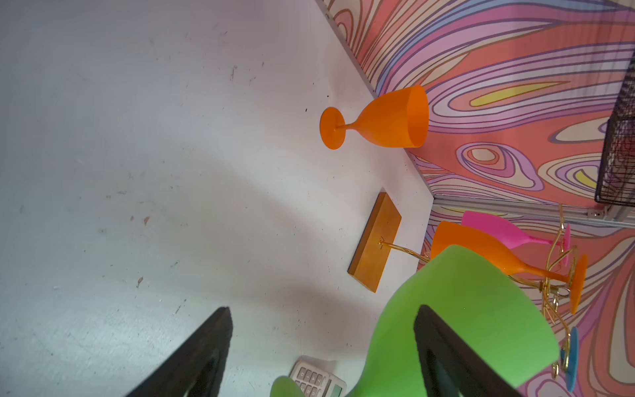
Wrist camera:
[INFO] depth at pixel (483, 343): 0.126 m
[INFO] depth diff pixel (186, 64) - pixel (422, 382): 0.127 m
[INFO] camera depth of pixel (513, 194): 0.721 m
